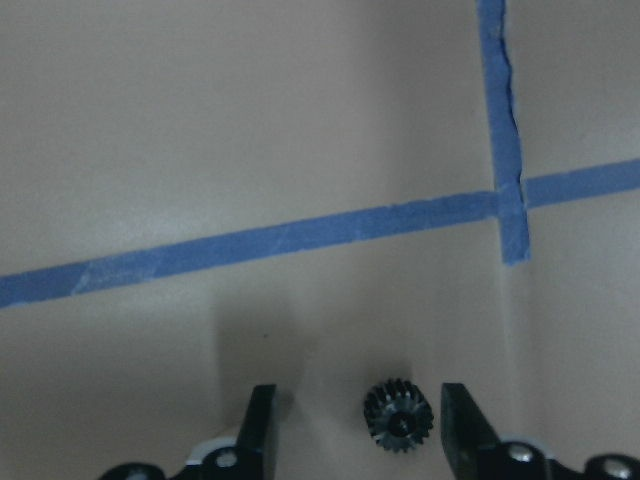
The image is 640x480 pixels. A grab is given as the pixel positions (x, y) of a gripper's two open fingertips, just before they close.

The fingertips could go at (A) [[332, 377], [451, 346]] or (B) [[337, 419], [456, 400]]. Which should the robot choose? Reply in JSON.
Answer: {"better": "B", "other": "misses"}

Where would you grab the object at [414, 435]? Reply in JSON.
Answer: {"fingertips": [[339, 440], [455, 384]]}

